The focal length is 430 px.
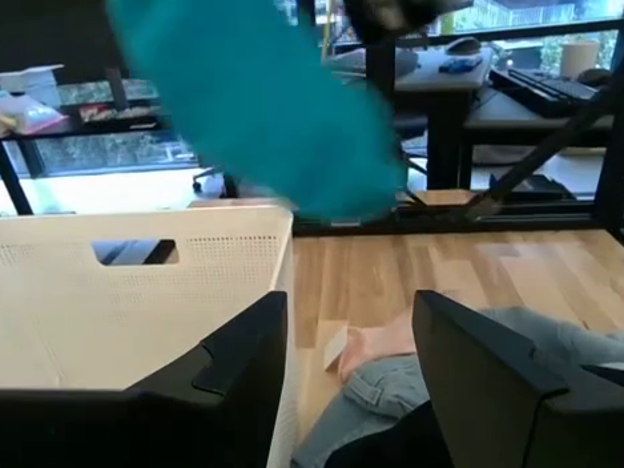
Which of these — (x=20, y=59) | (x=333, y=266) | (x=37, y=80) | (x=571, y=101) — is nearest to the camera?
(x=333, y=266)

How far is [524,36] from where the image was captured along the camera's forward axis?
107.28 inches

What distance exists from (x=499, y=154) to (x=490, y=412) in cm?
103.3

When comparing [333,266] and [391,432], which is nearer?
[391,432]

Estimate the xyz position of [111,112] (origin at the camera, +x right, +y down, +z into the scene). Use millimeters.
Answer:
(-960, -581, 2030)

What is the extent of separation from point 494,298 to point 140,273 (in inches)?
17.29

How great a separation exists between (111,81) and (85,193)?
135.4 centimetres

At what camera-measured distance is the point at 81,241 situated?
37.6 centimetres

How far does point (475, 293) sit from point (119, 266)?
0.446 m

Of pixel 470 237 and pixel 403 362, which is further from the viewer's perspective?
pixel 470 237

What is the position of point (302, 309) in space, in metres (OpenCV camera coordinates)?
(-0.013, 0.103, 0.587)

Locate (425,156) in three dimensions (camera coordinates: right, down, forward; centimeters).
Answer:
(26.9, -18.5, 103.3)

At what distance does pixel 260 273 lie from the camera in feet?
1.232

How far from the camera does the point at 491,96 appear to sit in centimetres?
111.8

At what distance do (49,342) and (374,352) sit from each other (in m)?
0.338

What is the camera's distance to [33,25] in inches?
114.53

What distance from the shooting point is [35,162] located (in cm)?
345.4

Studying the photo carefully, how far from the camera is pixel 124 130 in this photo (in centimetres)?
186.1

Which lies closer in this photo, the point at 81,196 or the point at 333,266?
the point at 333,266

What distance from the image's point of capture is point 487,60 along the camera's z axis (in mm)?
1138

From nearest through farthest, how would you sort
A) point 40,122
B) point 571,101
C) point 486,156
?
point 571,101, point 486,156, point 40,122

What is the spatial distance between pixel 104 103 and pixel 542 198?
216.6 cm

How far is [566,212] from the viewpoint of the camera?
736 millimetres
